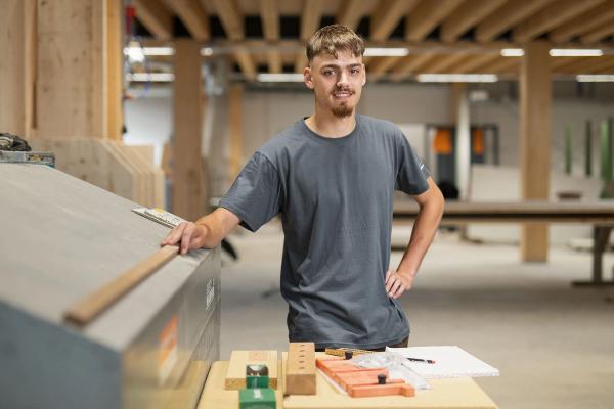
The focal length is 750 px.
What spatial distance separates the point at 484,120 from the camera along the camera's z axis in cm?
1809

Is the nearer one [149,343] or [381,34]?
[149,343]

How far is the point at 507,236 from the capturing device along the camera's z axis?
1332cm

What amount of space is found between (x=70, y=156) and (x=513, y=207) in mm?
4459

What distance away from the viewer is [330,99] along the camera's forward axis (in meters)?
2.13

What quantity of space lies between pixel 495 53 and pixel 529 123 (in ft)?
4.34

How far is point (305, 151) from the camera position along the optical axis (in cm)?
220

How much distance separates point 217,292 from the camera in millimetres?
2213

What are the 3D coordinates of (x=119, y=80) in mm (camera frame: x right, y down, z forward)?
(-1159, -768, 4652)

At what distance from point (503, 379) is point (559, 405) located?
530mm

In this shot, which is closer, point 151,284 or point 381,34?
point 151,284

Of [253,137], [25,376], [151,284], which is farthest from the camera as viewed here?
[253,137]

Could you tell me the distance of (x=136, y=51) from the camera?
675cm

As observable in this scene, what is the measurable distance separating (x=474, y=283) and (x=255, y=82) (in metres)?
11.3

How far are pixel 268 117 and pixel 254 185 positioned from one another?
16552 mm

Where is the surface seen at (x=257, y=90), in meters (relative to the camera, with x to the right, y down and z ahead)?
(-1.23, -2.83, 18.66)

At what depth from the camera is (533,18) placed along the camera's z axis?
943cm

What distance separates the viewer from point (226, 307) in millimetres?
6895

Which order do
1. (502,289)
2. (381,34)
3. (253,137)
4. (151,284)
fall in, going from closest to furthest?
(151,284) → (502,289) → (381,34) → (253,137)

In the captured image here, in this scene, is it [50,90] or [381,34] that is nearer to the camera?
[50,90]

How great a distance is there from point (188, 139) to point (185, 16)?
165 cm

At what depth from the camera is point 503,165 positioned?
1811 centimetres

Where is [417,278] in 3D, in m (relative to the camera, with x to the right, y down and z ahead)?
(1.29, 0.87, 8.84)
